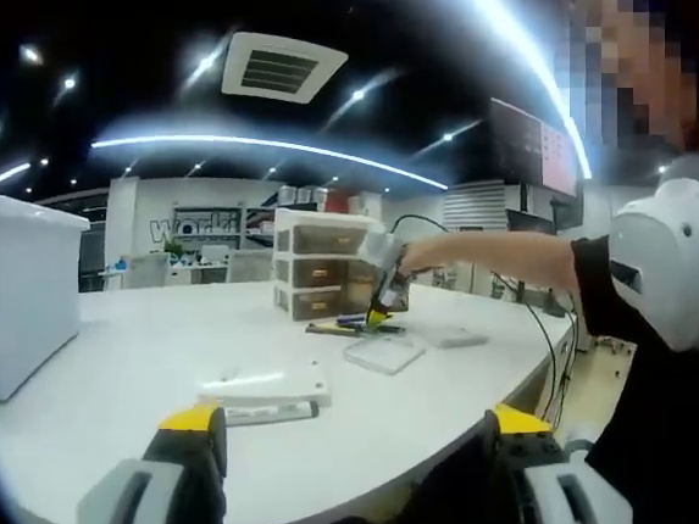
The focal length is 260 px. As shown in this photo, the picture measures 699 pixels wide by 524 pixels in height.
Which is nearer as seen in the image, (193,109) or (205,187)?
(193,109)

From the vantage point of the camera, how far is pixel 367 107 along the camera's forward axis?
2.750m

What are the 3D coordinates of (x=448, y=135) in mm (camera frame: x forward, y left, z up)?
(3203, -1395, 1859)

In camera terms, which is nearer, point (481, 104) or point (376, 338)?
point (376, 338)

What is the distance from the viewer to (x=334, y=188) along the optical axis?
5873mm

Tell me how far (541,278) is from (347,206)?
579.2cm

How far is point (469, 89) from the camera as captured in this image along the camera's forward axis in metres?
2.053

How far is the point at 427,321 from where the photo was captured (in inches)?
23.02

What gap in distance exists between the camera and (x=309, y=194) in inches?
216.14

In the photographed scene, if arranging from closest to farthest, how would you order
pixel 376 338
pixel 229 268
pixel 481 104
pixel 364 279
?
pixel 376 338
pixel 364 279
pixel 229 268
pixel 481 104

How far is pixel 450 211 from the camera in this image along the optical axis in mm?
4862

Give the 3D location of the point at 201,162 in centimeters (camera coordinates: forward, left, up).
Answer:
(408.9, 280.7, 197.8)

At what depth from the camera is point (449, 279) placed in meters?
4.415

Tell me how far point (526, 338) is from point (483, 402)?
31.1 cm

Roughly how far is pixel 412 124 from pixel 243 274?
2.818 m

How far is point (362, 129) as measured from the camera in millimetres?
3311

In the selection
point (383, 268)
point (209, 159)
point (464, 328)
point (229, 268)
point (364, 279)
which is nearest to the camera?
point (383, 268)

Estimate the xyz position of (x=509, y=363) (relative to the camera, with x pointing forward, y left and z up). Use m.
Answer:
(0.321, -0.250, -0.152)

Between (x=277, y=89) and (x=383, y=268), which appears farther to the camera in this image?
(x=277, y=89)

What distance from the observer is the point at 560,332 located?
1.538 feet

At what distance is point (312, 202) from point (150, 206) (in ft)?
12.014

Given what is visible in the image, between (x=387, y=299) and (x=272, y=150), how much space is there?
442.4cm

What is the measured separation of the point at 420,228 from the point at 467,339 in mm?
4954
